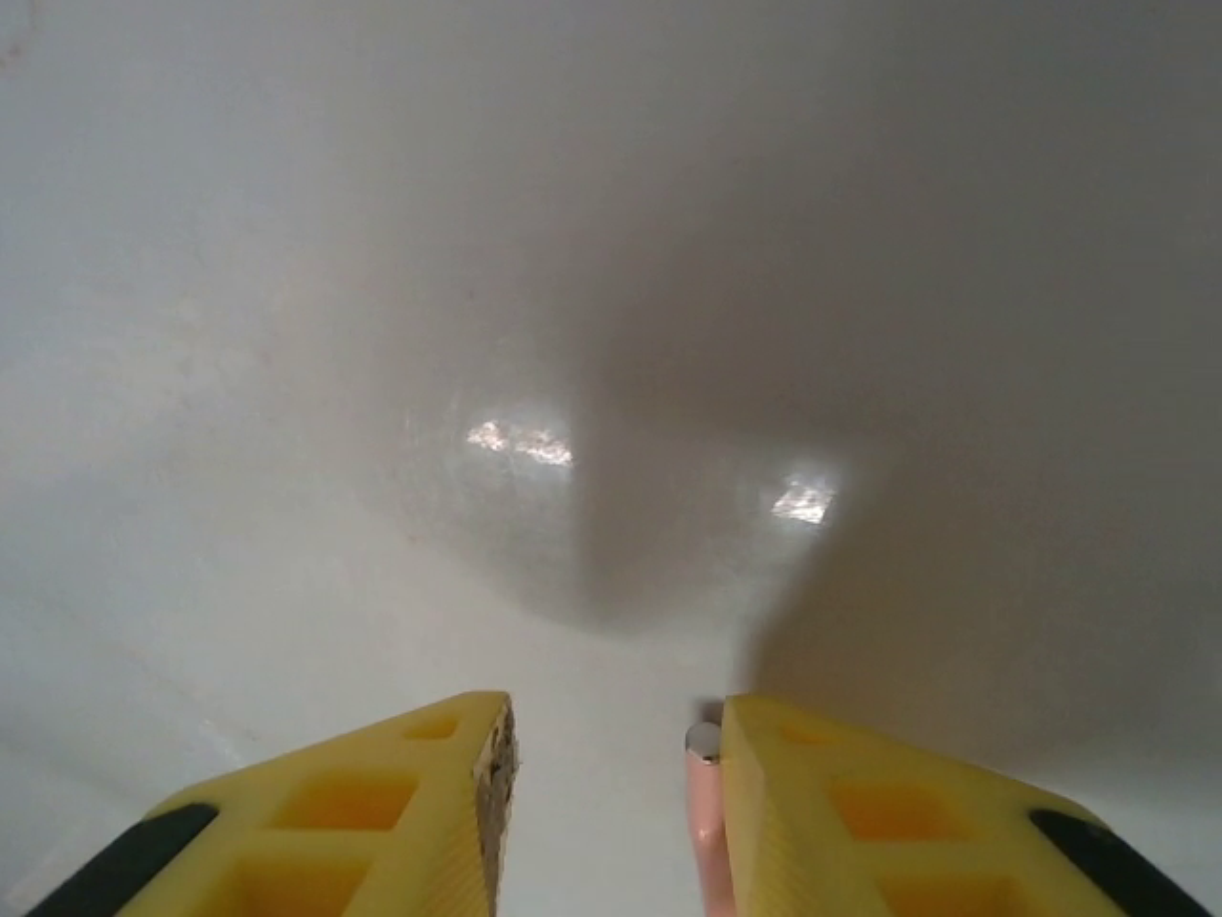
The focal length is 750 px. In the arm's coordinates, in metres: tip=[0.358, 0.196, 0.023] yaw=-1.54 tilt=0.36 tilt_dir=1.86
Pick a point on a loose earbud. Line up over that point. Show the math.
Loose earbud: at (705, 812)
Going straight down, the gripper lands at: (639, 677)
Error right in the image ≈ 0.012 m
Error up in the image ≈ -0.016 m
Image right, in the arm's axes = (cos(yaw), sin(yaw)) = (cos(-1.54), sin(-1.54)) = (0.031, -1.000)
Image up, in the arm's axes = (-sin(yaw), cos(yaw)) = (1.000, 0.031)
Move = error right × image right + error up × image up = 0.012 × (0.031, -1.000) + (-0.016) × (1.000, 0.031) = (-0.016, -0.012) m
New position = tip + move = (0.358, 0.196) + (-0.016, -0.012) = (0.342, 0.184) m
Distance to move = √((-0.016)² + (-0.012)²) = 0.02000 m
Already lined up (within 0.02 m)? 0.02000 ≥ 0.02, so no
